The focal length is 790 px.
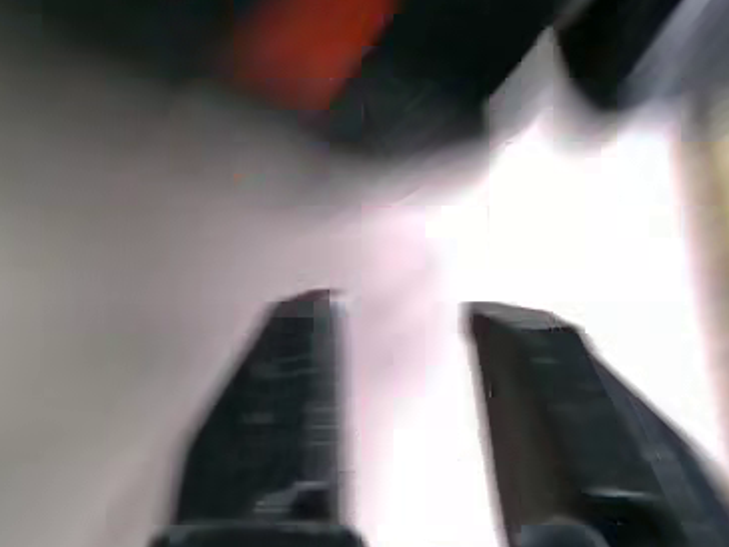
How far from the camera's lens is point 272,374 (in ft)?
0.27

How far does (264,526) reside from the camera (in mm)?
65

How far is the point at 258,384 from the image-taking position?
0.08 m

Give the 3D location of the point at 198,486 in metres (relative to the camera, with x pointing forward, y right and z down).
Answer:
(0.070, -0.015, 0.019)

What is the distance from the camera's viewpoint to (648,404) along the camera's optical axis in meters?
0.08

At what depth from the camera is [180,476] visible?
0.07 m

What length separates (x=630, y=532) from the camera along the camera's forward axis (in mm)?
71

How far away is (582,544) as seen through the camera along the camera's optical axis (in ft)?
0.20

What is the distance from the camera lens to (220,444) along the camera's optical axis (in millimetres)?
73

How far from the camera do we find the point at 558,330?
9.2cm
